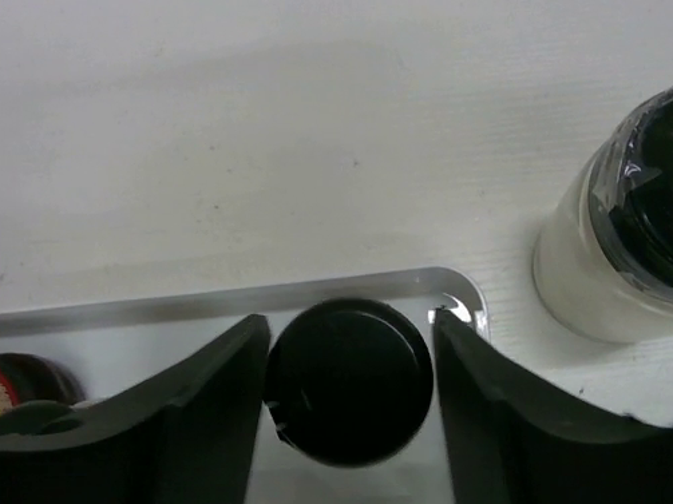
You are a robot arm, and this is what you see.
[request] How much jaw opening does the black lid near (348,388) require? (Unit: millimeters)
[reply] Around 40mm, I'd say.
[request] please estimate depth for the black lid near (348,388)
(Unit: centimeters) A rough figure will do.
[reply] Close to 13cm.
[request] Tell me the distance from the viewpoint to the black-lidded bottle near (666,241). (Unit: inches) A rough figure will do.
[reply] Looks like 5in.
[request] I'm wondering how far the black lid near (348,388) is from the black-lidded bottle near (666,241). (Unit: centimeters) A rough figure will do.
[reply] They're about 8cm apart.
